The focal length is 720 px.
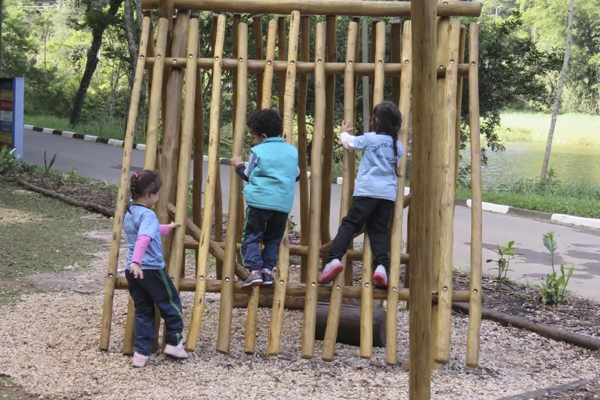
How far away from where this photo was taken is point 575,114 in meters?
36.8

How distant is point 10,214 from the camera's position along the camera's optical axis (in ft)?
30.8

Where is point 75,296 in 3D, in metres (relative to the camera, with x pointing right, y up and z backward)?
(-1.82, -0.78, -5.84)

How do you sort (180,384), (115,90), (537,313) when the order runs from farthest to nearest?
1. (115,90)
2. (537,313)
3. (180,384)

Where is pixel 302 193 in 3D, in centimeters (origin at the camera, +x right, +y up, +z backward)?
(2, 6, -588)

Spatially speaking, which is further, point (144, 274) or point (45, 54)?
point (45, 54)

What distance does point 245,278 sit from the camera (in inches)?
192

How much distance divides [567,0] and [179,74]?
38.4 meters

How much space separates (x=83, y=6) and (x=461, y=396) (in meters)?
34.5

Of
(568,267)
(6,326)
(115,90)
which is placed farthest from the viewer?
(115,90)

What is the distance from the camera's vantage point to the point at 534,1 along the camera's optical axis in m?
45.6

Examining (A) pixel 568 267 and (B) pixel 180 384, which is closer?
(B) pixel 180 384

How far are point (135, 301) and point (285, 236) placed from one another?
1.02 m

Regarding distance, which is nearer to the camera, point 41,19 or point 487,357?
point 487,357

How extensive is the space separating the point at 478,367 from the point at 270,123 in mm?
2081

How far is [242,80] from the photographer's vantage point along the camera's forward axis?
15.6ft

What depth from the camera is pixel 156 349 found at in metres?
4.55

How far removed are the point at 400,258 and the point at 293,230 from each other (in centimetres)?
430

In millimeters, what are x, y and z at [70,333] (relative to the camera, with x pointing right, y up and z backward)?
(-1558, -903, -4875)

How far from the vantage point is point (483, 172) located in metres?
22.2

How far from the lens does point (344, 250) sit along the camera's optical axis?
184 inches

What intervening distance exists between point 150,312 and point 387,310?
4.79ft

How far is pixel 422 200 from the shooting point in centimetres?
221
